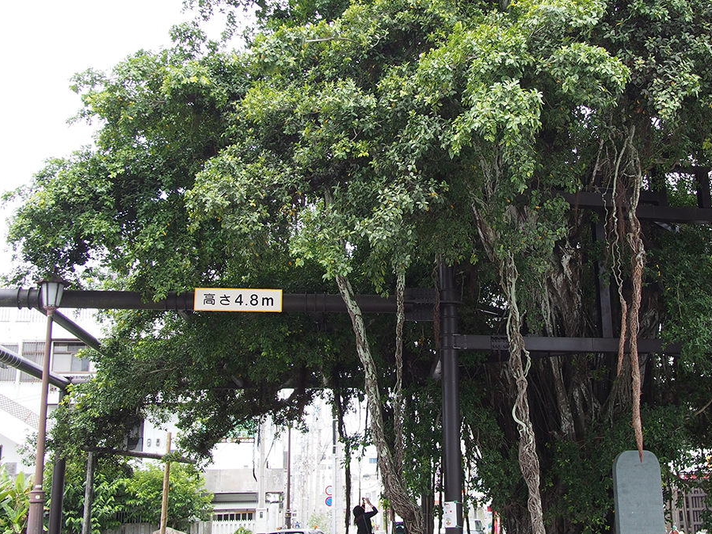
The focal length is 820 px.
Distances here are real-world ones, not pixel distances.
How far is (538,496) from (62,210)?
28.2 ft

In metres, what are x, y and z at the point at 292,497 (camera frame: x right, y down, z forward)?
(-3.30, 12.31, 45.63)

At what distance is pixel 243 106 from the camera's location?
11402 millimetres

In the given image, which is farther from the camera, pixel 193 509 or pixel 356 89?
pixel 193 509

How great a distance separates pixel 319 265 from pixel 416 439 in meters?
3.58

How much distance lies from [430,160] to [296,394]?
34.0 feet

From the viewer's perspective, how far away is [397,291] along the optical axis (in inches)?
534

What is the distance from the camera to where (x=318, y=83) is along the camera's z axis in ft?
38.8

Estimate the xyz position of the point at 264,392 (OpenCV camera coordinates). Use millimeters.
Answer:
(-2027, 2827, 19196)

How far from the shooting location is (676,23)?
33.3 ft

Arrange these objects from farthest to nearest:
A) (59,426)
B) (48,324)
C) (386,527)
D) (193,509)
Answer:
(193,509) → (386,527) → (59,426) → (48,324)

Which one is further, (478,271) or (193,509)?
(193,509)

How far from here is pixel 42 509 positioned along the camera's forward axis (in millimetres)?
12530

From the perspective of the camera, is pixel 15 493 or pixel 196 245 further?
pixel 15 493

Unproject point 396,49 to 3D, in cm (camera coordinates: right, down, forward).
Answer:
(59, -322, 1202)

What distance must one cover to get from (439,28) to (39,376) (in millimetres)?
9504

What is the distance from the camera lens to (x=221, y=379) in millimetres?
17187

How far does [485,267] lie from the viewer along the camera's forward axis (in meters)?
13.3

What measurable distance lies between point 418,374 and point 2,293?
24.0 feet

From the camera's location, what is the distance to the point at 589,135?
1130 centimetres

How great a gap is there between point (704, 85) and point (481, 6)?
3.88m

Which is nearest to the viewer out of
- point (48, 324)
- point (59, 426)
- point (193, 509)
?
point (48, 324)

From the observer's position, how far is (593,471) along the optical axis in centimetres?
1339
